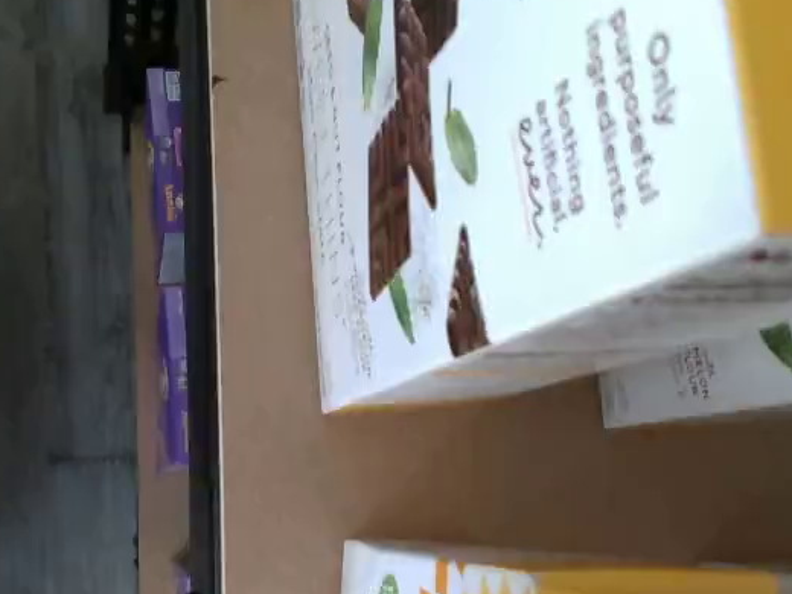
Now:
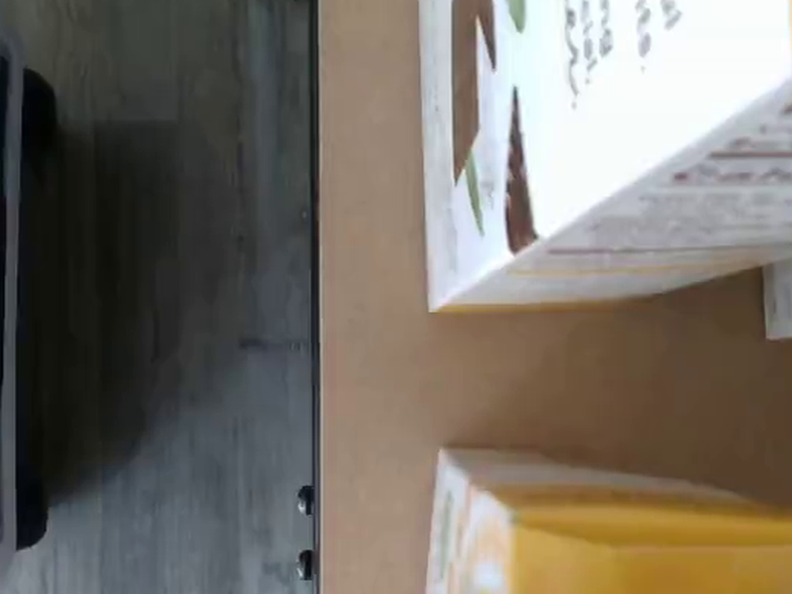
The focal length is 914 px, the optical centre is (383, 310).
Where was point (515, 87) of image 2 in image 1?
[463, 226]
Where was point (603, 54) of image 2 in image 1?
[574, 211]
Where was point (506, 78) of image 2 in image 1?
[450, 217]
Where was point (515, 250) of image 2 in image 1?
[458, 354]
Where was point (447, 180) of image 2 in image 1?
[358, 295]
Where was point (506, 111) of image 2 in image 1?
[451, 244]
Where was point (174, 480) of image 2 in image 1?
out of view
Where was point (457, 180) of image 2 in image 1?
[376, 296]
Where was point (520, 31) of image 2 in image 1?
[470, 184]
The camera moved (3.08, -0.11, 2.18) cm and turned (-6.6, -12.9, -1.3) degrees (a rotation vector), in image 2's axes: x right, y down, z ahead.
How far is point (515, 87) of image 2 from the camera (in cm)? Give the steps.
In image 1: (463, 226)
Lens distortion: small
With the camera's turn undone = (463, 226) rotated by (6.6, 12.9, 1.3) degrees = (685, 116)
Disparity in x = 685 − 515 = 170 px
Pixels from centre = 685 − 383 = 302 px
Depth = (focal length × move right − pixels from centre × move ahead) ÷ disparity = (914 × 3.08 − 302 × 2.18) ÷ 170 = (2815.12 − 658.36) ÷ 170 = 2156.76 ÷ 170 = 12.7 cm
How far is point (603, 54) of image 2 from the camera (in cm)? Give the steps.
In image 1: (574, 211)
Lens distortion: small
With the camera's turn undone = (574, 211) rotated by (6.6, 12.9, 1.3) degrees = (814, 97)
Disparity in x = 814 − 603 = 211 px
Pixels from centre = 814 − 383 = 431 px
Depth = (focal length × move right − pixels from centre × move ahead) ÷ disparity = (914 × 3.08 − 431 × 2.18) ÷ 211 = (2815.12 − 939.58) ÷ 211 = 1875.54 ÷ 211 = 8.9 cm
